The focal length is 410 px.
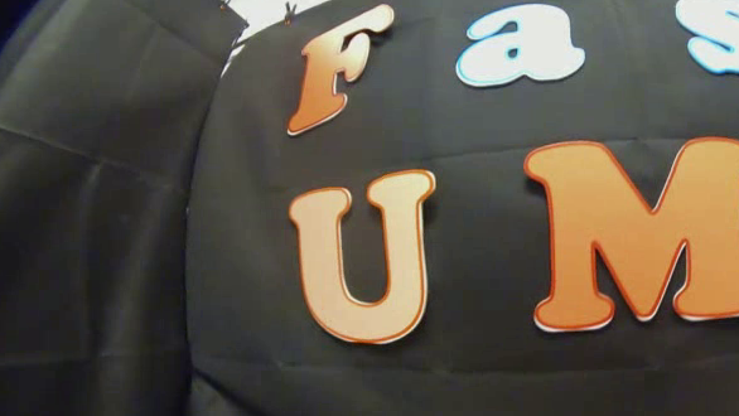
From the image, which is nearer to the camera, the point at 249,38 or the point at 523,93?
the point at 523,93

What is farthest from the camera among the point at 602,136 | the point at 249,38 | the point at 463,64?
the point at 249,38

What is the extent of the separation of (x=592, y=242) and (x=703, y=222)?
19.2cm

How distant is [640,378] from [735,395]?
0.19 m

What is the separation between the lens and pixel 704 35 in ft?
1.72

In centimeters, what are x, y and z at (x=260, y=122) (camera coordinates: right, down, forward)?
(-28.8, -23.9, 97.5)

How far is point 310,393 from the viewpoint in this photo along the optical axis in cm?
79.2

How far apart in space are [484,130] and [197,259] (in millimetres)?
794

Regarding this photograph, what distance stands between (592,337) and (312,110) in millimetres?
777

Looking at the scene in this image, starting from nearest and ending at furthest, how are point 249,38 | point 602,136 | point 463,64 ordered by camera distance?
point 602,136, point 463,64, point 249,38

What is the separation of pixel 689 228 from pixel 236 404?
1.08m

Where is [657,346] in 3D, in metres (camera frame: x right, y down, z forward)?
(0.446, 0.249, 0.482)

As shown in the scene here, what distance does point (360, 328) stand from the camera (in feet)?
2.46

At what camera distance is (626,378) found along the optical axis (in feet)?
1.64

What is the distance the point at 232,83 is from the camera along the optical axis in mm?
1074

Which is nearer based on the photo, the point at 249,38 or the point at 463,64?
the point at 463,64

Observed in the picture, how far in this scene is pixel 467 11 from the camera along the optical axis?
769 millimetres

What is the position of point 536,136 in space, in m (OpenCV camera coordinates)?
(0.277, -0.147, 0.646)

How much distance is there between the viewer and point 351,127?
83.2 cm

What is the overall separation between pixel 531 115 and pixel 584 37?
22.3 centimetres

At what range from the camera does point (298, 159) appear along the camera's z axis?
886 millimetres

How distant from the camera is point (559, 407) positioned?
0.55 m

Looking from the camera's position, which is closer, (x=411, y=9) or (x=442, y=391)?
(x=442, y=391)
